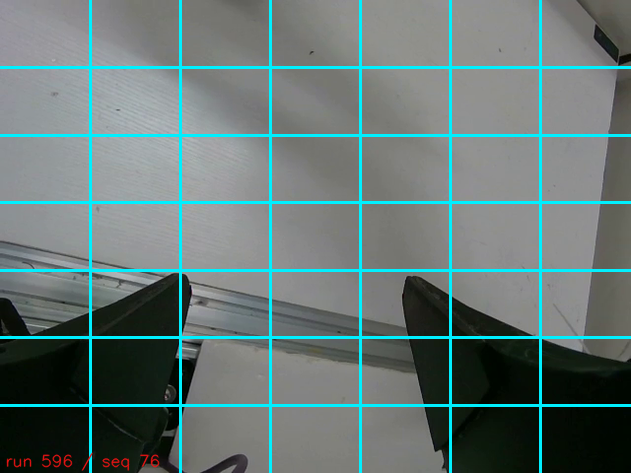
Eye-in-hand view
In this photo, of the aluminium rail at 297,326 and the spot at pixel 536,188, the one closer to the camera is the aluminium rail at 297,326.
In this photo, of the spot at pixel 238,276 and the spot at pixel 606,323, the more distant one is the spot at pixel 606,323.
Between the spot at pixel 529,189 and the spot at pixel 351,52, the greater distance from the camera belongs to the spot at pixel 529,189.
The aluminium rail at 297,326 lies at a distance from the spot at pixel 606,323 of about 0.707 meters.
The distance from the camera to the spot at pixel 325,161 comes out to 0.472 meters.
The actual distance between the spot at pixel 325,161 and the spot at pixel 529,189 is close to 0.426 meters.
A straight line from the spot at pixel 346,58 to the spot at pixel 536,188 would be 0.438 meters long.
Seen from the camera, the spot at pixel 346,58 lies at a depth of 0.487 meters.
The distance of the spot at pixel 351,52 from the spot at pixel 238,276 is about 0.316 meters.
